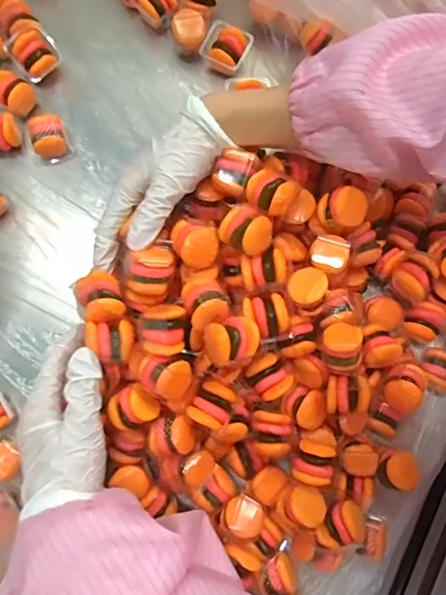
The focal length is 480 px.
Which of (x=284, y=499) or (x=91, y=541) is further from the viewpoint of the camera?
(x=284, y=499)

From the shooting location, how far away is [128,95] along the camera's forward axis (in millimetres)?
449

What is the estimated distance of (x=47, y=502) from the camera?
0.283m

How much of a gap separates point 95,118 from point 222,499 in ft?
1.149

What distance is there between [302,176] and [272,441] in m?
0.202

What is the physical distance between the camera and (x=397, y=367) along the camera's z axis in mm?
381

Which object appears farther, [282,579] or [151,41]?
[151,41]

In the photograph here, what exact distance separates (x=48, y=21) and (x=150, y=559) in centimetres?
47.0

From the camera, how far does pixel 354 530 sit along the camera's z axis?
34.9 cm

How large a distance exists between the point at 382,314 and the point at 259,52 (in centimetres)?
27.2

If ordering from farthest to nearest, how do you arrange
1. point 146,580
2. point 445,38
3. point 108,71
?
point 108,71
point 445,38
point 146,580

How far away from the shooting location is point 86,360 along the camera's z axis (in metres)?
0.313

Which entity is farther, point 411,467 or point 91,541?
point 411,467

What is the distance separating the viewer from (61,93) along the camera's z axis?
0.449m

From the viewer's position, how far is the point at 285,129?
335 mm

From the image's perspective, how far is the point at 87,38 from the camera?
46.0 cm

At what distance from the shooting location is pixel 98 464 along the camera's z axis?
0.302 m

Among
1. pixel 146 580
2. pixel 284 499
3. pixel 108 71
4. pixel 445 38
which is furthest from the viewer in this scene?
pixel 108 71

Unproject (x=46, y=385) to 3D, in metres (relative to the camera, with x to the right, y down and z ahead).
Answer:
(-0.119, 0.059, 0.323)

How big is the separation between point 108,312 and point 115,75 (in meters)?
0.251

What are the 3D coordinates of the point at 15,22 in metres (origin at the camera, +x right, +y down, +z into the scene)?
(-0.184, -0.244, 0.432)

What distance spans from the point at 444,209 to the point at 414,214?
2.8 cm

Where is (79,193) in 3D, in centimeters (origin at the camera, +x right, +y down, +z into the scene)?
(-12.8, -9.3, 43.2)
